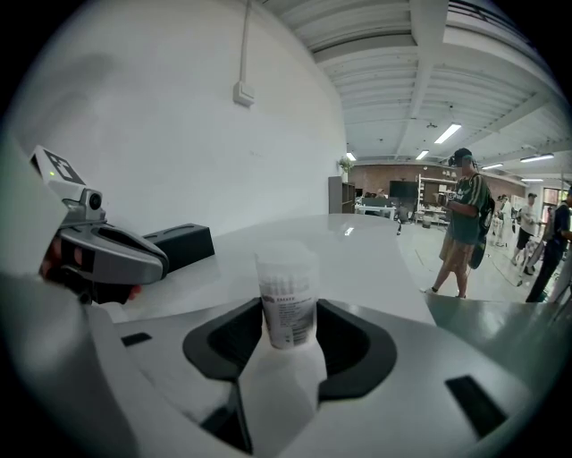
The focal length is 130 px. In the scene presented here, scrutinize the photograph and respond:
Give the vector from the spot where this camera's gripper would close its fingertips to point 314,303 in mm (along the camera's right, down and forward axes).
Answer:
(25, -2, -19)

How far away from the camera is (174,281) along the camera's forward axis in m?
0.200

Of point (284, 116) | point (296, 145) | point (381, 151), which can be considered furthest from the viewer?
point (381, 151)

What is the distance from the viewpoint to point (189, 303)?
154mm

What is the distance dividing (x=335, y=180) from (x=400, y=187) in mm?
4488

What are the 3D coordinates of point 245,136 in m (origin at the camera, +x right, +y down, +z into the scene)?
(-0.179, -0.397, 0.485)

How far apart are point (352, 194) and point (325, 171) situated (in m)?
0.788

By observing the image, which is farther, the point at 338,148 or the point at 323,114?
the point at 338,148

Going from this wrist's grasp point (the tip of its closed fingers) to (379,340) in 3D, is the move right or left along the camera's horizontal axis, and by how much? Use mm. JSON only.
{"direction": "right", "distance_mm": 45}

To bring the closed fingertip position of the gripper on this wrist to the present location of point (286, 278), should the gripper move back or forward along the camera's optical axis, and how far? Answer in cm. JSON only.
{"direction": "back", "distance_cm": 2.7}

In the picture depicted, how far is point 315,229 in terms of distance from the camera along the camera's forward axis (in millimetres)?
501

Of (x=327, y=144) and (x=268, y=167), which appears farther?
(x=327, y=144)

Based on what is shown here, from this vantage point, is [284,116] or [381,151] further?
[381,151]

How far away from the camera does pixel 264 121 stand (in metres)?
0.544

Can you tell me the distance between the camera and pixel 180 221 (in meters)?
0.351

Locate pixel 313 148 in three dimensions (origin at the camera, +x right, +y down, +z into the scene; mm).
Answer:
(199, -649, 962)

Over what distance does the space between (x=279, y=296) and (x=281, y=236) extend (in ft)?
1.165

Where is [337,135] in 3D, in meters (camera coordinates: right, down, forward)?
(0.625, -1.211, 1.447)

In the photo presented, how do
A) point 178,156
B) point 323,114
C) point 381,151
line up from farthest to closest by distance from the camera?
point 381,151
point 323,114
point 178,156

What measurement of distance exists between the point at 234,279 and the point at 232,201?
0.361 m

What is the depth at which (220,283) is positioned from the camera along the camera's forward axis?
0.206m

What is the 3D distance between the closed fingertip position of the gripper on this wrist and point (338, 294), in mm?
107

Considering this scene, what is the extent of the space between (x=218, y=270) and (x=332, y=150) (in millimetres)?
1565

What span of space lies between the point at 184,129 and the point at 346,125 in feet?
12.128

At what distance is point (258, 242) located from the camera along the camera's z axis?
384 mm

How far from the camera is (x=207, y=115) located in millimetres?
344

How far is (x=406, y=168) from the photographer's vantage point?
3.549m
